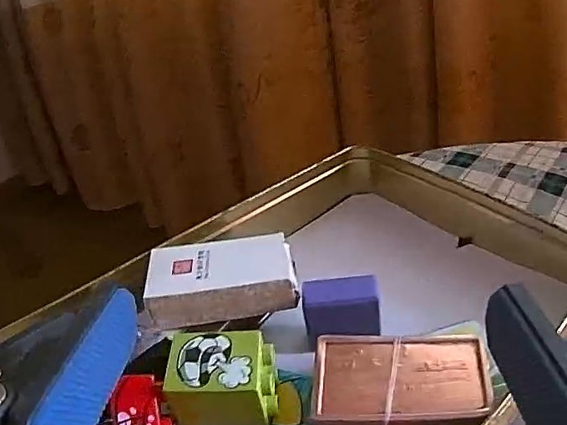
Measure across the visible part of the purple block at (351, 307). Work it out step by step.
True span ≈ 3.8 cm
Endpoints: (303, 315), (379, 304)
Apparent span = √((379 - 303)² + (315 - 304)²) = 77 px
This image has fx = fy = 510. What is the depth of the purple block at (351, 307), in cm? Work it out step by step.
Distance = focal length × true span / apparent span = 510 × 3.8 / 77 = 25.2 cm
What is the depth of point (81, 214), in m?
1.528
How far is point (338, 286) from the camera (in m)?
0.252
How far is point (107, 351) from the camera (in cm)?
9.0
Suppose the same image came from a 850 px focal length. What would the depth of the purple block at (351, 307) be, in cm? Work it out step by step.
Distance = focal length × true span / apparent span = 850 × 3.8 / 77 = 41.9 cm
